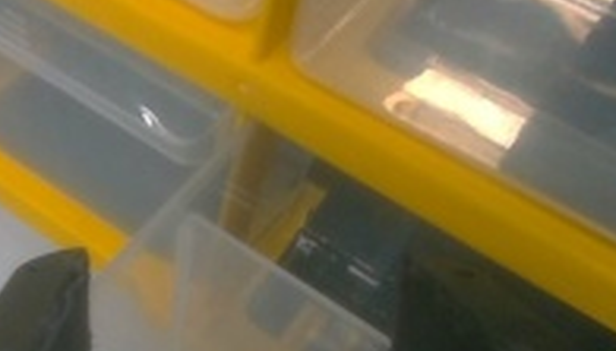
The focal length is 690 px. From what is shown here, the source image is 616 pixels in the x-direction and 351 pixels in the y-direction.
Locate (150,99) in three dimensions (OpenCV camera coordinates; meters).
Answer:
(-0.035, -0.017, 0.153)

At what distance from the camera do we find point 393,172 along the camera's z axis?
132 millimetres

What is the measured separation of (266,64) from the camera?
5.35 inches

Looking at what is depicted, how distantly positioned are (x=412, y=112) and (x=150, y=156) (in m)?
0.084

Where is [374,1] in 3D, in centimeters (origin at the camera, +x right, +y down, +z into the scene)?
(1.0, -2.9, 12.4)

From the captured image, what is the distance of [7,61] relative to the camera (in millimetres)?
192

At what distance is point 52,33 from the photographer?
0.157m

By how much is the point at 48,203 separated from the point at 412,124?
136 mm

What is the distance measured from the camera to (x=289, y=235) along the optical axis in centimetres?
17.6

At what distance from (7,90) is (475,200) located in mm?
144

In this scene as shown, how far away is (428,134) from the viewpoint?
0.423ft

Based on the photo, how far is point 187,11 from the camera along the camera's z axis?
141mm

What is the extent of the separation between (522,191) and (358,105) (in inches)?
1.25

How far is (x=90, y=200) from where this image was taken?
0.215 metres

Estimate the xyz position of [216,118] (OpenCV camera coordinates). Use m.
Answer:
(-0.020, -0.012, 0.148)

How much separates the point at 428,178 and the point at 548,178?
0.063ft

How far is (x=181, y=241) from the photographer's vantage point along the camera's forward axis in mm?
131
